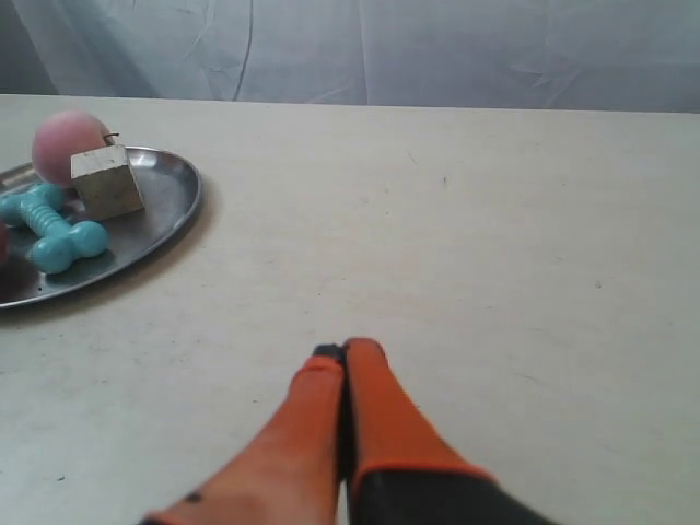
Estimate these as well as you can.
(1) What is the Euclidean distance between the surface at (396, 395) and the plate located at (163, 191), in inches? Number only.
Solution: 19.6
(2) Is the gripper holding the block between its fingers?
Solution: No, the gripper isn't holding the block.
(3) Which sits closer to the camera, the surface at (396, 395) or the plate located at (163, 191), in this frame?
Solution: surface at (396, 395)
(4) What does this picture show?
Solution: A gripper with orange and black fingers points over a pale tabletop, with a round metal tray at the left holding a teal bone-shaped toy, a pale block and pinkish round objects.
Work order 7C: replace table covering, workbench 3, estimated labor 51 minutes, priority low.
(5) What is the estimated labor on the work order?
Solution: The estimated labor is 51 minutes.
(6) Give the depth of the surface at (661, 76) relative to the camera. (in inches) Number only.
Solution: 26.4
